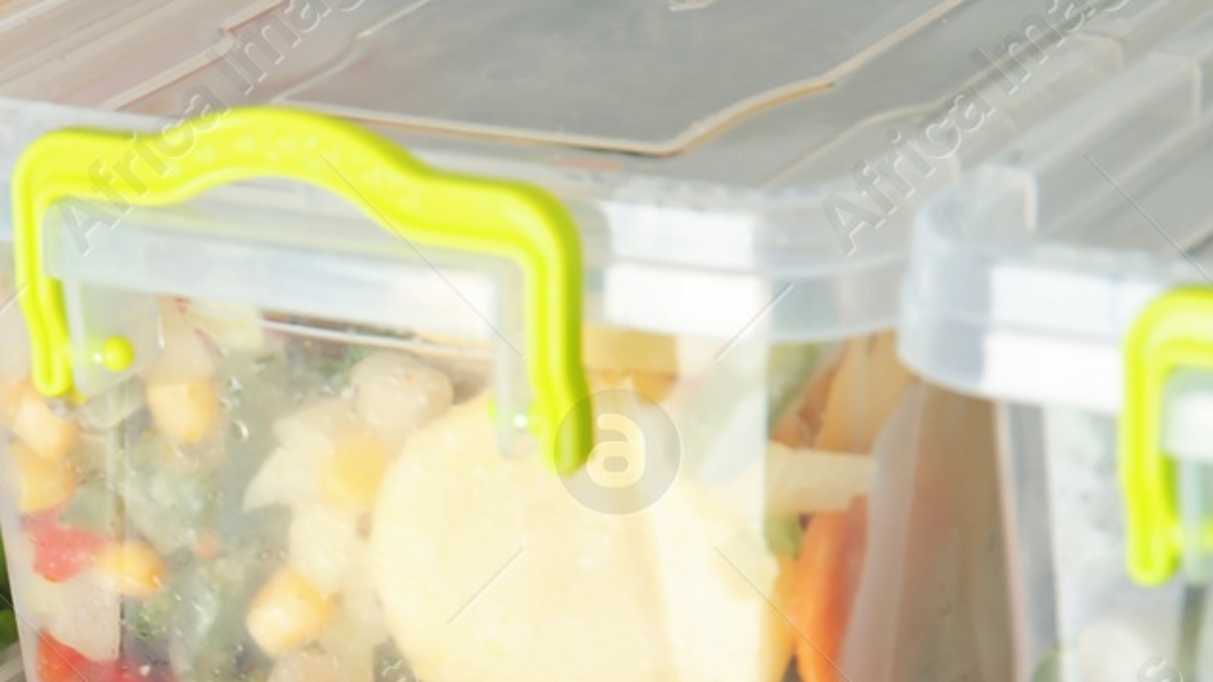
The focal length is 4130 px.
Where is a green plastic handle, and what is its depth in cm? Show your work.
Pixel: (344, 174)
Edges: (16, 169), (583, 285)
Size in the image = √((583 - 16)² + (285 - 169)²) = 579 px
Physical size ≈ 9.1 cm
Distance from the camera = focal length · physical size / size in the image = 4130 · 9.1 / 579 = 64.9 cm
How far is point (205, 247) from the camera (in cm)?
67.4
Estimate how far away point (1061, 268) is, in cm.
61.8
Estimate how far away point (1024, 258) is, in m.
0.62
